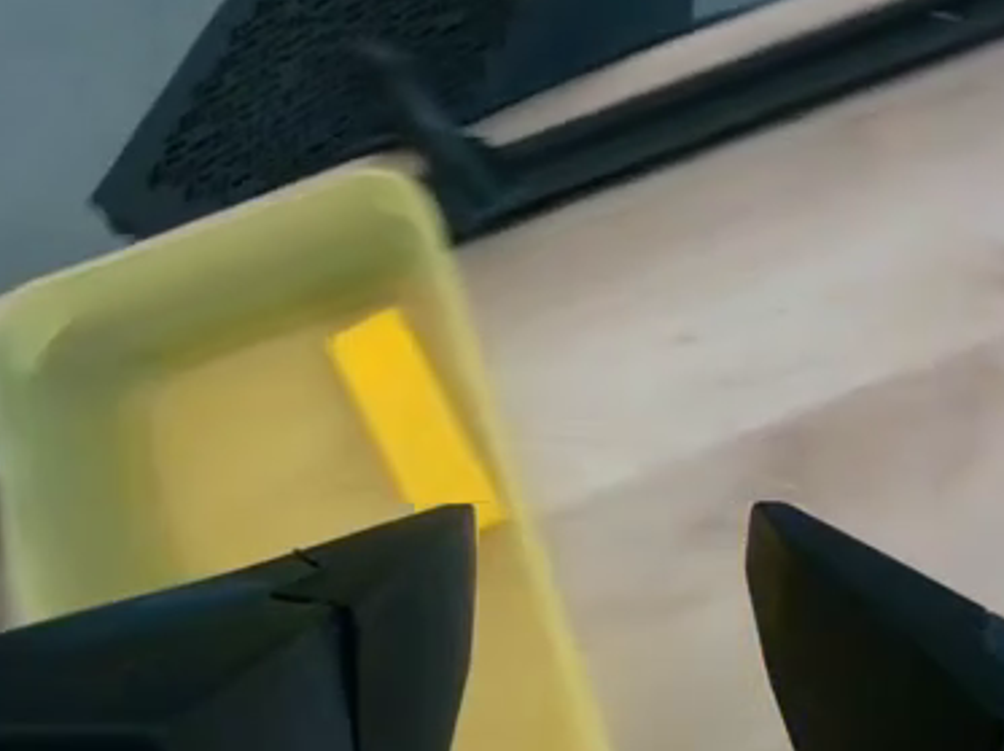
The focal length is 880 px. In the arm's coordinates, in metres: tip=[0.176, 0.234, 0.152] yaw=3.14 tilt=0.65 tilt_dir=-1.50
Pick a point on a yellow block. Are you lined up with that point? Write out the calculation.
Yellow block: at (429, 453)
Going straight down, the gripper lands at: (600, 616)
Gap right in the image ≈ -0.051 m
Gap up in the image ≈ 0.048 m
Image right, in the arm's axes = (cos(yaw), sin(yaw)) = (cos(3.14), sin(3.14)) = (-1.000, 0.002)
Image up, in the arm's axes = (-sin(yaw), cos(yaw)) = (-0.002, -1.000)
Move = gap right × image right + gap up × image up = -0.051 × (-1.000, 0.002) + 0.048 × (-0.002, -1.000) = (0.051, -0.048) m
Goal = tip + move = (0.176, 0.234) + (0.051, -0.048) = (0.227, 0.186) m
Length of the move = √(0.051² + (-0.048)²) = 0.070 m
Lined up (within 0.02 m)? 0.070 ≥ 0.02, so no
